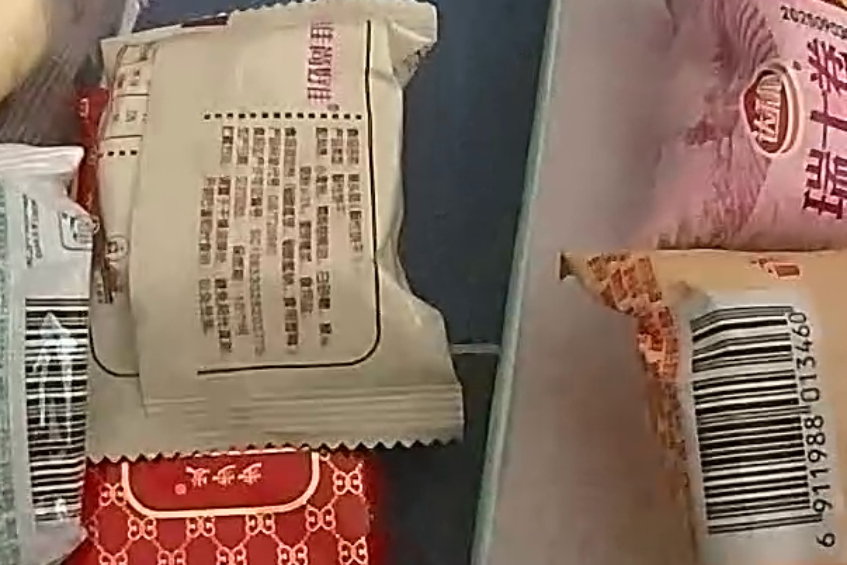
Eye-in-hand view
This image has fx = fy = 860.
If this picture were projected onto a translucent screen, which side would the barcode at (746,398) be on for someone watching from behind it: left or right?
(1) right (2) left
(2)
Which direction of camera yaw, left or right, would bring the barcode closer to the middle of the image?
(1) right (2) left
(1)
